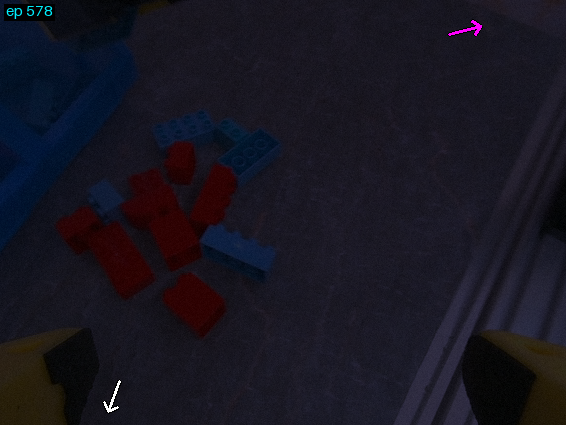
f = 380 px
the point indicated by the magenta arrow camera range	22.9 inches
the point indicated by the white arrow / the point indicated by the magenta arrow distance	27.0 inches
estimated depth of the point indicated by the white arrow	11.1 inches
